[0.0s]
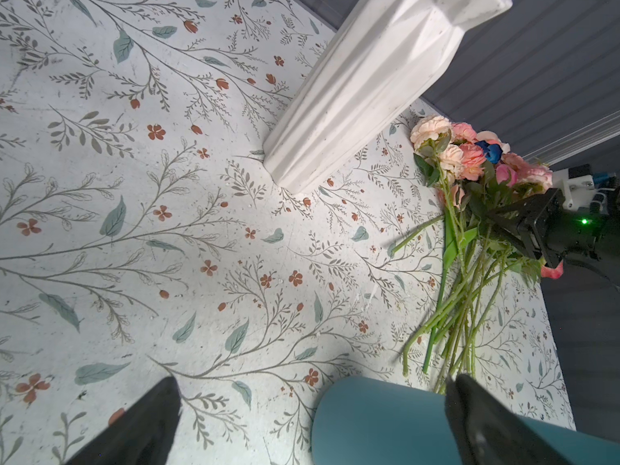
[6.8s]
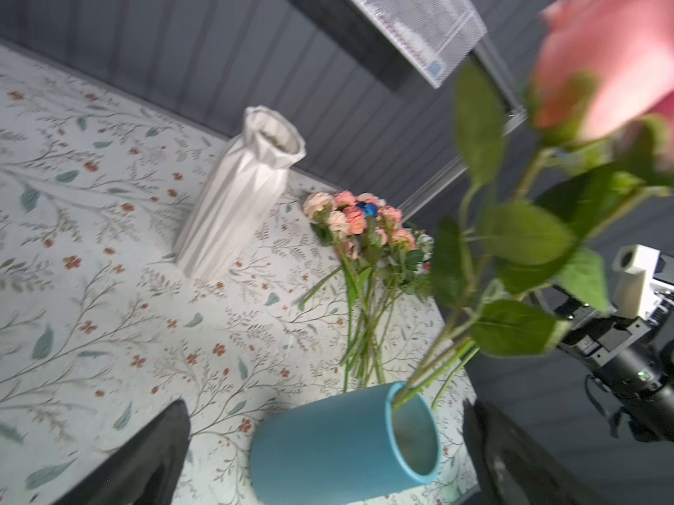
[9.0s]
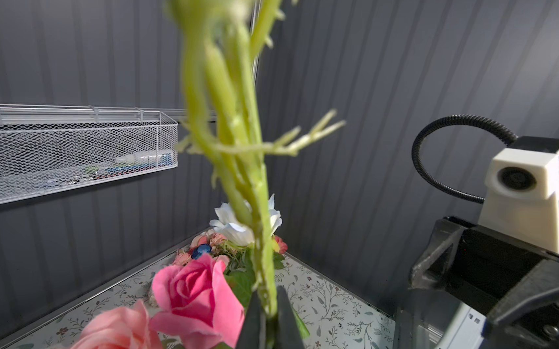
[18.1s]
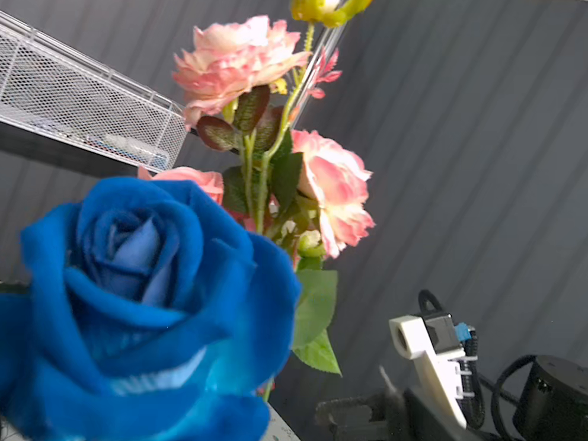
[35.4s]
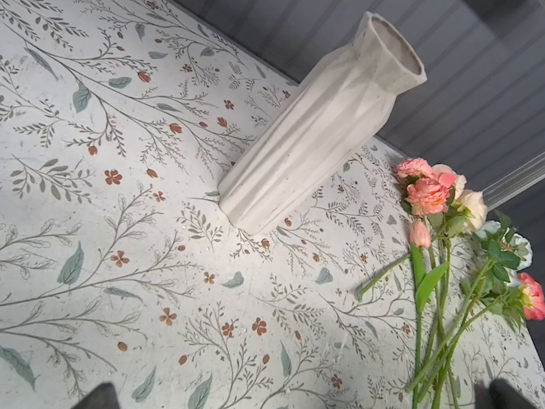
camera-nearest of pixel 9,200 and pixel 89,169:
Pixel 9,200.
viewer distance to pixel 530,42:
63.9 centimetres.
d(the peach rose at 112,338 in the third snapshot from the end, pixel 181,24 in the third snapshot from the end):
14.1 centimetres.
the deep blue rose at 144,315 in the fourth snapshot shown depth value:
7.2 centimetres.
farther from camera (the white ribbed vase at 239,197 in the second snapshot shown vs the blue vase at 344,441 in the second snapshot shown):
The white ribbed vase.
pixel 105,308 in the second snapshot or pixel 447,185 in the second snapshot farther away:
Pixel 447,185 in the second snapshot.
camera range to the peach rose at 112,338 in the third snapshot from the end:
10.8 centimetres.
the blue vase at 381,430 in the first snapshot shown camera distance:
20.2 centimetres.
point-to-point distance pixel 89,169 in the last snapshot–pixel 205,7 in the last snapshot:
38.6 centimetres.
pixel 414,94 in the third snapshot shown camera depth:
62.2 centimetres.
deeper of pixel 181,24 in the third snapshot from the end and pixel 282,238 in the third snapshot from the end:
Pixel 282,238 in the third snapshot from the end.
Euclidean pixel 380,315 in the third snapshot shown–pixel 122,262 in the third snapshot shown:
82.0 centimetres.
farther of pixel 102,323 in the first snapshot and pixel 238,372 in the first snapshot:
Pixel 238,372 in the first snapshot.
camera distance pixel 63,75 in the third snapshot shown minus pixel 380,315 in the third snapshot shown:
-30.0 centimetres.
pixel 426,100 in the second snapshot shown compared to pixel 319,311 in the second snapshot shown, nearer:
Pixel 319,311 in the second snapshot shown.
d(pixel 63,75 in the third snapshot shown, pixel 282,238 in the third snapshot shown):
82.4 centimetres.
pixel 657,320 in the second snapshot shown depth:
31.9 centimetres.
